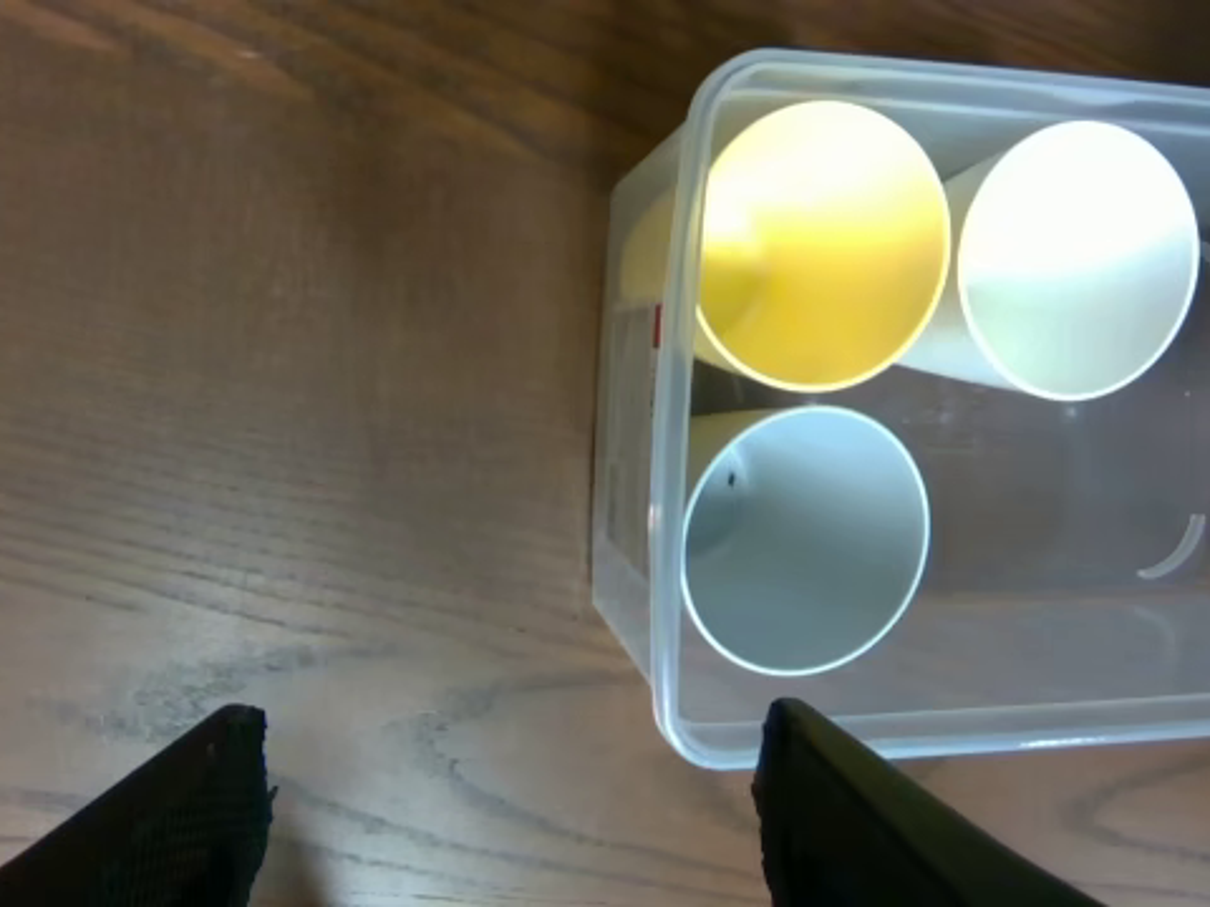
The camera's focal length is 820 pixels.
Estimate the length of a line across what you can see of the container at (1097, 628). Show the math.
Real size ≈ 19.3 cm
Edge pixels: (944, 66), (944, 754)
Apparent size = 754 - 66 = 688 px
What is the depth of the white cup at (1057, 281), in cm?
22.5
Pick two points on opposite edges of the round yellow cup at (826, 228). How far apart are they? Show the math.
Real size ≈ 7.9 cm
Edge pixels: (818, 390), (833, 100)
Apparent size = sqrt((833 - 818)^2 + (390 - 100)^2) = 290 px
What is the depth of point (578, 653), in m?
0.32
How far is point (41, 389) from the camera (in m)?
0.27
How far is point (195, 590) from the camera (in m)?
0.28
